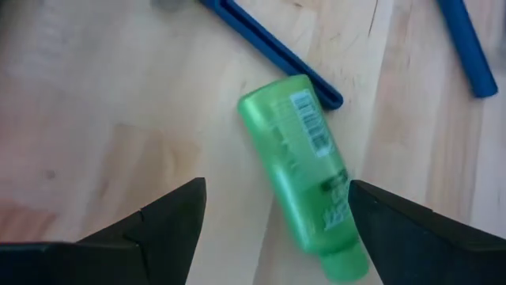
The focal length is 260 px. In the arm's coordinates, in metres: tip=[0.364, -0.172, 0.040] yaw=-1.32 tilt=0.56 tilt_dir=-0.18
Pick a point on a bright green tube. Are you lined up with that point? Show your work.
Bright green tube: at (304, 169)
Where the gripper would land: (271, 189)
Error right in the image ~ 0.013 m
Error up in the image ~ 0.008 m
Image right, in the arm's axes = (cos(yaw), sin(yaw)) = (cos(-1.32), sin(-1.32)) = (0.248, -0.969)
Image up, in the arm's axes = (-sin(yaw), cos(yaw)) = (0.969, 0.248)
Move = error right * image right + error up * image up = 0.013 * (0.248, -0.969) + 0.008 * (0.969, 0.248) = (0.011, -0.011) m
New position = tip + move = (0.364, -0.172) + (0.011, -0.011) = (0.375, -0.183) m
Length of the move = sqrt(0.011**2 + (-0.011)**2) = 0.016 m
Lined up (within 0.02 m)? 0.016 < 0.02, so yes
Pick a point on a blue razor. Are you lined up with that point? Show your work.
Blue razor: at (269, 49)
Where the gripper would land: (271, 189)
Error right in the image ~ 0.002 m
Error up in the image ~ 0.074 m
Image right, in the arm's axes = (cos(yaw), sin(yaw)) = (cos(-1.32), sin(-1.32)) = (0.248, -0.969)
Image up, in the arm's axes = (-sin(yaw), cos(yaw)) = (0.969, 0.248)
Move = error right * image right + error up * image up = 0.002 * (0.248, -0.969) + 0.074 * (0.969, 0.248) = (0.072, 0.016) m
New position = tip + move = (0.364, -0.172) + (0.072, 0.016) = (0.436, -0.156) m
Length of the move = sqrt(0.072**2 + 0.016**2) = 0.074 m
Lined up (within 0.02 m)? 0.074 >= 0.02, so no
